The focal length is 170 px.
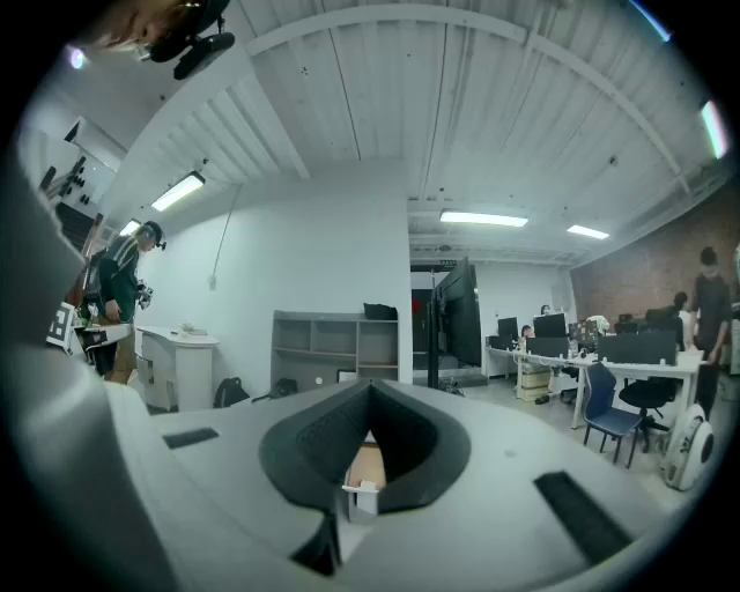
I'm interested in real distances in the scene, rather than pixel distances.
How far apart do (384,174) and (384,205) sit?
1.302ft

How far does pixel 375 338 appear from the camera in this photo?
1172 mm

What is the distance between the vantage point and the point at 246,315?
1.31 meters

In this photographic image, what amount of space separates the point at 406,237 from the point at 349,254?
0.46 meters

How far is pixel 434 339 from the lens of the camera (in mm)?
1476

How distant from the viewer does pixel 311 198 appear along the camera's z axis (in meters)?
1.49

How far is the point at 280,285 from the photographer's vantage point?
1.32m

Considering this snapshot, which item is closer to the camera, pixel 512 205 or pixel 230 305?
pixel 230 305

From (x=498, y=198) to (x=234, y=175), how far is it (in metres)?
3.44

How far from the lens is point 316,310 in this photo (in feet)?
4.09

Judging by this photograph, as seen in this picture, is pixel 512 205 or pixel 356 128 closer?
pixel 356 128

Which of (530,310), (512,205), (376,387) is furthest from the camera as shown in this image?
(530,310)

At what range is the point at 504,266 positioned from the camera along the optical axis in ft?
11.65

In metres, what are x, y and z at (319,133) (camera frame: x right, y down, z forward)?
(-0.478, -1.451, 1.245)

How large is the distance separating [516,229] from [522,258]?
127.7 centimetres

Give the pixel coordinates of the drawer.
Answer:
[367, 466]

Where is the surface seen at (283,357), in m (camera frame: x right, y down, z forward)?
(-0.671, 0.519, 1.199)

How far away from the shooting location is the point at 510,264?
3.54 metres
